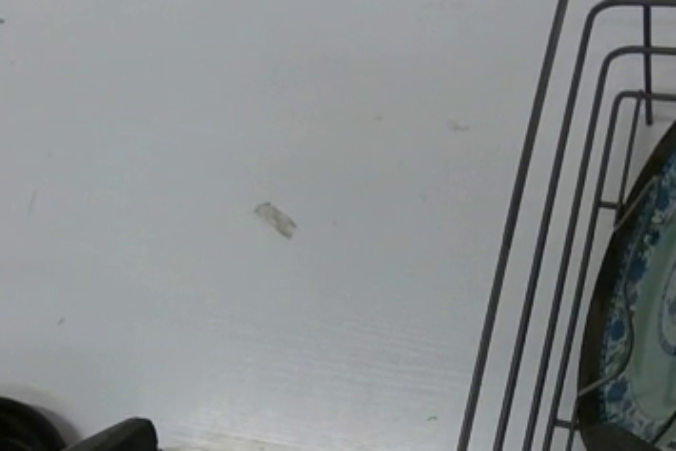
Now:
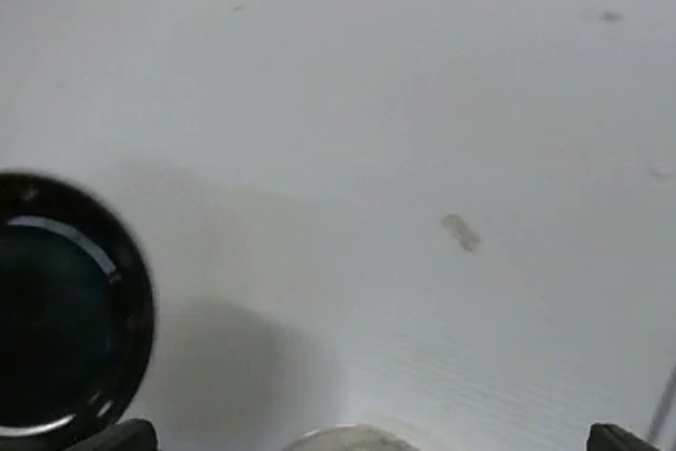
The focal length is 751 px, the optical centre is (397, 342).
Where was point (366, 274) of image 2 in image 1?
[183, 281]
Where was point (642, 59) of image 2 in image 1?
[416, 15]
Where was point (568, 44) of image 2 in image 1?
[342, 10]
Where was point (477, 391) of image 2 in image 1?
[318, 376]
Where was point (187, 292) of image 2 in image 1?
out of view
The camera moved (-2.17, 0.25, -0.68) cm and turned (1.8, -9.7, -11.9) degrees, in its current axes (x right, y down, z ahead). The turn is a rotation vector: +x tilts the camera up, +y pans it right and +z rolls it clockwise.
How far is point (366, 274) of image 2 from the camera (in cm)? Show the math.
Same point in image 1: (183, 281)
Lens distortion: small
Corrected for the turn = (183, 281) rotated by (-1.8, 9.7, 11.9) degrees = (329, 278)
Shift in x = 329 - 366 = -37 px
Pixels from centre = 329 - 397 = -68 px
Depth = (focal length · move right - pixels from centre · move ahead) / shift = (751 · (-2.17) - (-68) · (-0.68)) / (-37) = (-1629.67 - 46.24) / (-37) = -1675.91 / (-37) = 45.3 cm
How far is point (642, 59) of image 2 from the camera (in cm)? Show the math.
Same point in image 1: (416, 15)
Lens distortion: small
Corrected for the turn = (416, 15) rotated by (-1.8, 9.7, 11.9) degrees = (609, 59)
Shift in x = 609 - 642 = -33 px
Pixels from centre = 609 - 397 = 212 px
Depth = (focal length · move right - pixels from centre · move ahead) / shift = (751 · (-2.17) - 212 · (-0.68)) / (-33) = (-1629.67 - (-144.16)) / (-33) = -1485.51 / (-33) = 45.0 cm
